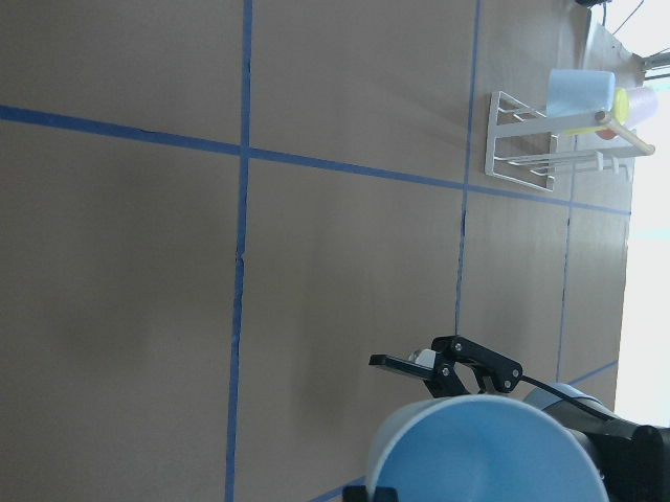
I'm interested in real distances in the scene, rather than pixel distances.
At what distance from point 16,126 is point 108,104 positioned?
0.069 meters

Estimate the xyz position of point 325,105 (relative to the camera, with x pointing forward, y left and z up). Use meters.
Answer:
(0.541, 0.012, 0.166)

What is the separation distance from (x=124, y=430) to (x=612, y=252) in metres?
1.203

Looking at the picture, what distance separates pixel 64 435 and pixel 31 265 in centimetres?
13.8

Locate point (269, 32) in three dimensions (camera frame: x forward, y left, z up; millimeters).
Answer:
(485, 66, 220)

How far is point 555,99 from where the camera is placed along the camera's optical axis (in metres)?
0.703

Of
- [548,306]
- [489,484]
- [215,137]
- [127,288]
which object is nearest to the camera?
[489,484]

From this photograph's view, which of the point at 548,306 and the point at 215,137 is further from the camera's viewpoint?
the point at 548,306

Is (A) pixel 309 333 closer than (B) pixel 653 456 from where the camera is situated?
No

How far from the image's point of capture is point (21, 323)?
35.7 centimetres

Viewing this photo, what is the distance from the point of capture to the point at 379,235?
618 millimetres

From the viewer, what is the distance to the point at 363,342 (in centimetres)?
61.3

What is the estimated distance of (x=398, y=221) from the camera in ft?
2.106

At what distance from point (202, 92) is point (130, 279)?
0.179m

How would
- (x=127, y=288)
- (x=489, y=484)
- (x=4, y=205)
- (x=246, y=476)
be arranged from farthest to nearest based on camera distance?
(x=246, y=476)
(x=127, y=288)
(x=4, y=205)
(x=489, y=484)

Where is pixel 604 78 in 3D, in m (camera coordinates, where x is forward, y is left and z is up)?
(0.685, -0.379, 0.247)

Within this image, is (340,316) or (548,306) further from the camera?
(548,306)

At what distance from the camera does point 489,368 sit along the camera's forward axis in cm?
43.8

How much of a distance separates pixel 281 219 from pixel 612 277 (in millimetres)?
1057

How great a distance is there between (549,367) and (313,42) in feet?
2.666

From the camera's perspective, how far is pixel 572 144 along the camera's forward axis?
100.4 centimetres

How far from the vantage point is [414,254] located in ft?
2.198

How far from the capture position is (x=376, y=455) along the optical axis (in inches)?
8.57
